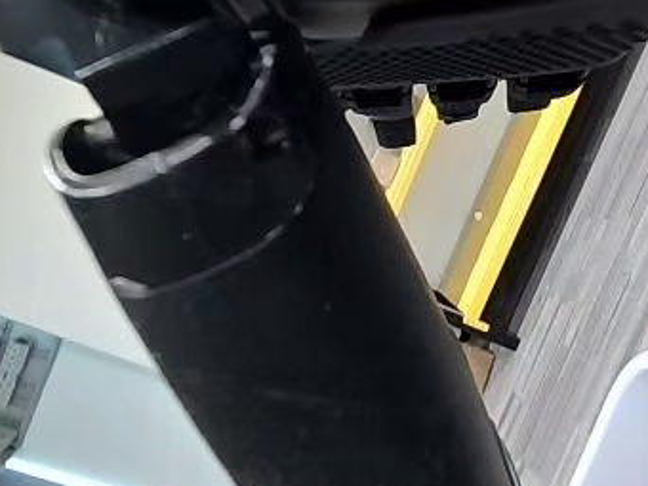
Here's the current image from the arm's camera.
Operator: Estimate the camera's range to the spot at pixel (605, 315). Measure in meters. Leave out the unit.
Robot: 1.260
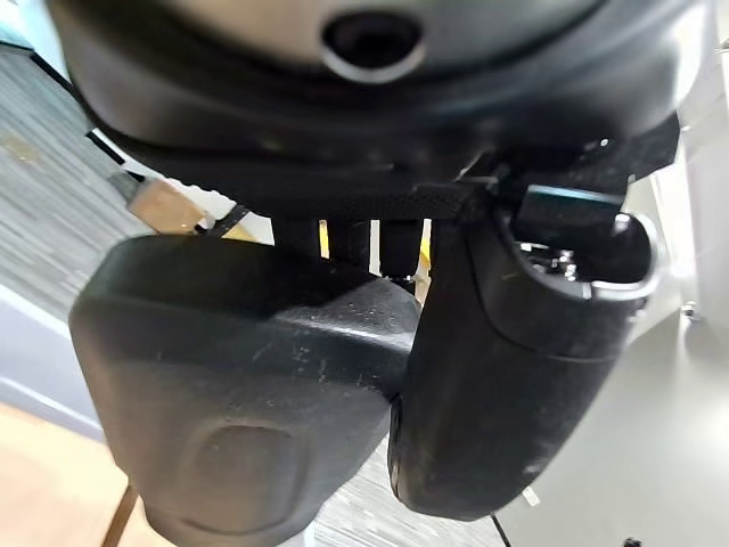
Operator: Estimate the camera's range to the spot at pixel (575, 305). Measure in meters. Leave out the unit.
Robot: 0.060
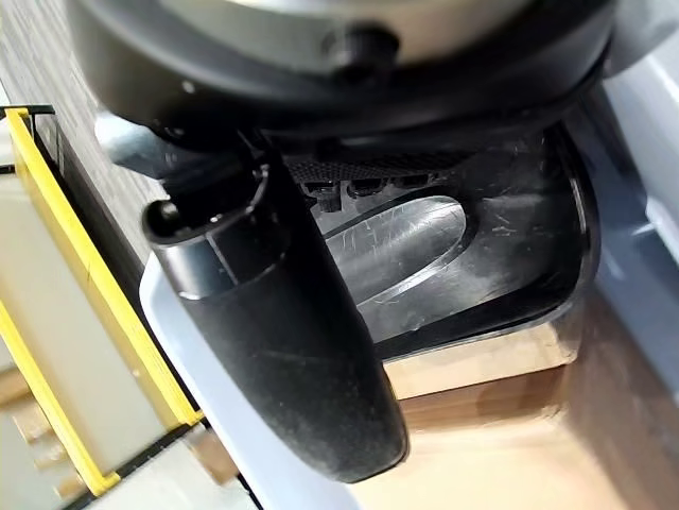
Operator: Estimate the camera's range to the spot at pixel (422, 470). Measure in meters. Leave out the unit.
Robot: 0.234
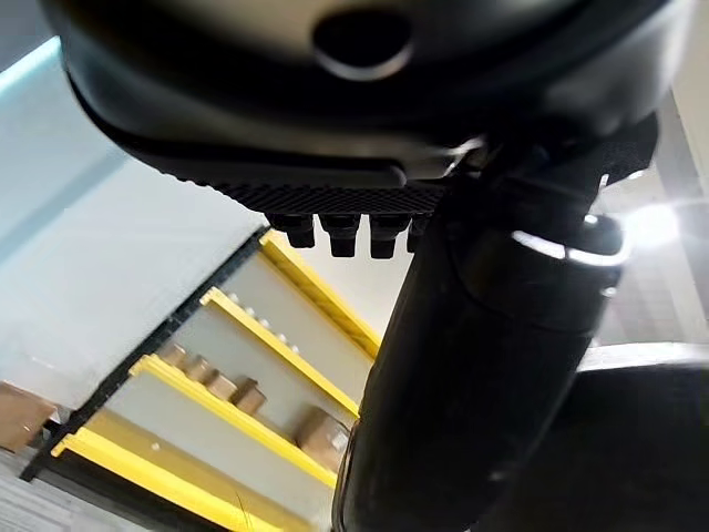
Operator: Estimate the camera's range to the spot at pixel (647, 486). Measure in meters. Leave out the unit.
Robot: 0.086
